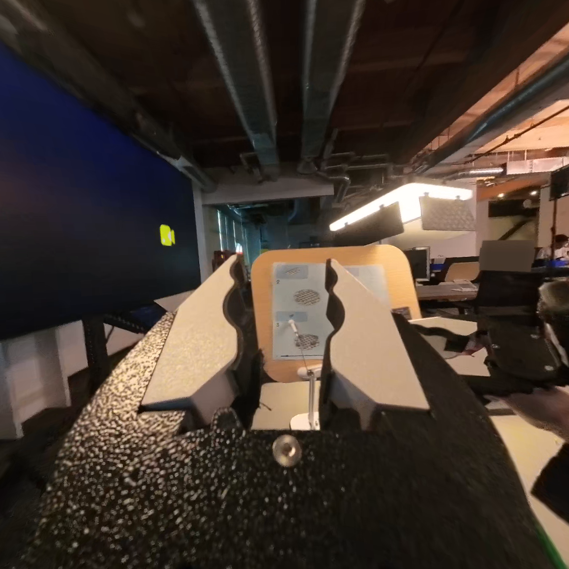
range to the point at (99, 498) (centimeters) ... 4.4
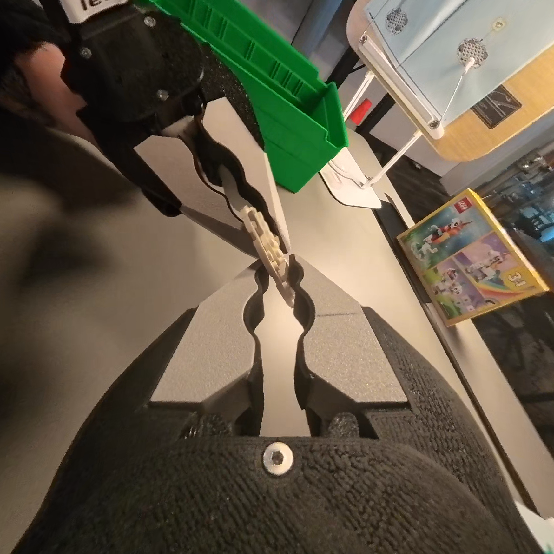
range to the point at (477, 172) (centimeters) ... 431.2
